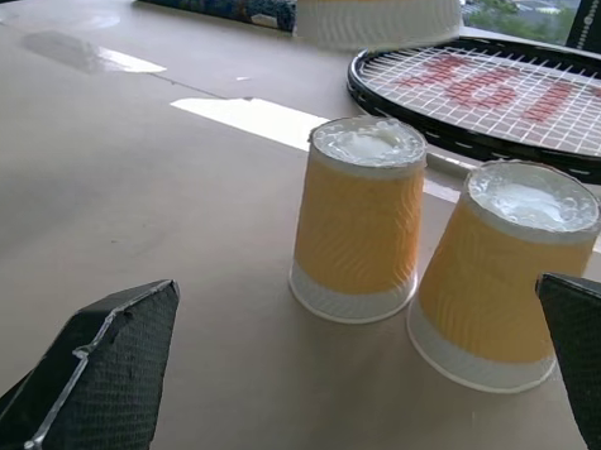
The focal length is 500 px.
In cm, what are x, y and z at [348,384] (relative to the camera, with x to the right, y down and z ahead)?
(2.1, 7.0, 21.5)

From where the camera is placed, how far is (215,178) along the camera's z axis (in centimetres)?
33.9

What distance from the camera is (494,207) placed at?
0.615ft

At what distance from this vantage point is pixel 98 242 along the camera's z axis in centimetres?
28.7

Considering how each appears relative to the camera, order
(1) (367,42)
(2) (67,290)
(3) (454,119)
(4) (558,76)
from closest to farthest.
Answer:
(1) (367,42) < (2) (67,290) < (3) (454,119) < (4) (558,76)

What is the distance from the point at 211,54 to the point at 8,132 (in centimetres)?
21.2

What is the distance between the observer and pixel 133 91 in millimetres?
441

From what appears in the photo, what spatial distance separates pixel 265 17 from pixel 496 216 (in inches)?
18.74

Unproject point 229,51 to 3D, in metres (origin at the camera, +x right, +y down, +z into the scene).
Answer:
(-0.073, -0.181, 0.524)

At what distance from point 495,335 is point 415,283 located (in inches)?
2.46

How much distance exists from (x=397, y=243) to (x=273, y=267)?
0.249 ft

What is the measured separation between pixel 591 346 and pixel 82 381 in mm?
78

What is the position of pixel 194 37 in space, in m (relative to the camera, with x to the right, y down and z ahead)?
(-0.117, -0.207, 0.556)

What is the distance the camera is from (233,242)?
0.290 metres

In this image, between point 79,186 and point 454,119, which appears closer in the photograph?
point 79,186

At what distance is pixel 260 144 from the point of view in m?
0.376

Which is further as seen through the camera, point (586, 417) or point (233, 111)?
point (233, 111)

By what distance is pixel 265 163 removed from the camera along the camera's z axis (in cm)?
35.6

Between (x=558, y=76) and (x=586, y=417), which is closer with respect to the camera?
(x=586, y=417)

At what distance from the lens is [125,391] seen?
0.076 metres

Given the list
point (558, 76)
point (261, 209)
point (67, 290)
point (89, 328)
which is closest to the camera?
point (89, 328)

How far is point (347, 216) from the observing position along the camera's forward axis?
219mm

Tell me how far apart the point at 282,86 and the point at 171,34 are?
18.4 cm
